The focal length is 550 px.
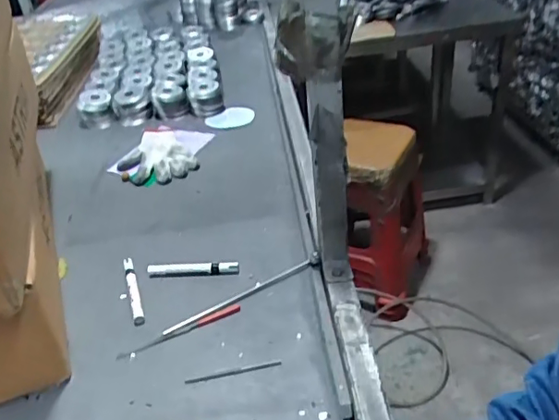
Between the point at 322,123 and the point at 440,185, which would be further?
the point at 440,185

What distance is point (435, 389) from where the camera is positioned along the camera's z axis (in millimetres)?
1590

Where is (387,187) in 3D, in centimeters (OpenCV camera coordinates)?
(33.2, -7.0, 169.9)

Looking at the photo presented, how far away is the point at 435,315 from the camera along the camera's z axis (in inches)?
72.29

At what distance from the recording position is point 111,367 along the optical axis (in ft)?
2.30

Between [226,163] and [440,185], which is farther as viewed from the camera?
[440,185]

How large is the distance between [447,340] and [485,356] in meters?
0.12

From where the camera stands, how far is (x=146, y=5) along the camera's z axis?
6.162 ft

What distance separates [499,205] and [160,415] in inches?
83.74

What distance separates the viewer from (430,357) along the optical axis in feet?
5.43

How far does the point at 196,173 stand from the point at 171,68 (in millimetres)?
439

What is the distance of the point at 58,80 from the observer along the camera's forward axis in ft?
4.68

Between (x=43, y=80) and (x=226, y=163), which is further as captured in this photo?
(x=43, y=80)

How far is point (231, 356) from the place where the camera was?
709mm

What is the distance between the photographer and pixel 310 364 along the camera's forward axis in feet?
2.24

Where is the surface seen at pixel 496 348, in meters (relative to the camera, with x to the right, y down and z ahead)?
(0.671, 0.427, 1.716)

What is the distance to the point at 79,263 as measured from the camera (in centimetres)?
89.4

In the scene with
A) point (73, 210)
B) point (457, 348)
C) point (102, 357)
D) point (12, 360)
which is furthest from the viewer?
point (457, 348)

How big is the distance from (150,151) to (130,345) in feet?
1.73

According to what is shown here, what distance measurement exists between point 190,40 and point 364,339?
3.869 feet

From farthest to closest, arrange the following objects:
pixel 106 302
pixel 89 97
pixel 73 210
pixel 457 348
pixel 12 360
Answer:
1. pixel 457 348
2. pixel 89 97
3. pixel 73 210
4. pixel 106 302
5. pixel 12 360

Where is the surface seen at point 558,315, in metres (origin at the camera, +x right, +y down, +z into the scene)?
(0.894, 0.336, 1.784)
